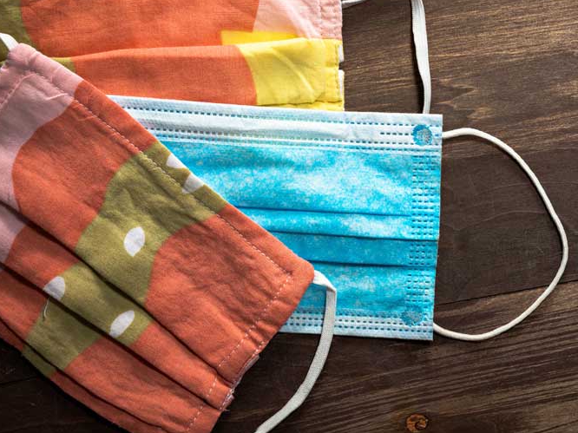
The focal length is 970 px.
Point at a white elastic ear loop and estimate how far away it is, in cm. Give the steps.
Position in the image: (553, 218)
Edge pixels: (507, 331), (511, 148)
Apparent size = sqrt((511 - 507)^2 + (331 - 148)^2) = 183 px
Real size ≈ 7.9 cm
Distance from the camera = focal length * real size / apparent size = 970 * 7.9 / 183 = 41.9 cm
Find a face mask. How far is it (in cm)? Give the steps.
Position in the image: (338, 199)
Edge pixels: (115, 100), (531, 311)
Apparent size = sqrt((531 - 115)^2 + (311 - 100)^2) = 466 px
Real size ≈ 19.2 cm
Distance from the camera = focal length * real size / apparent size = 970 * 19.2 / 466 = 40.0 cm
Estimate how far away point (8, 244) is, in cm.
37.7
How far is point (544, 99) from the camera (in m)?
0.43
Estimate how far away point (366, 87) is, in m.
0.42
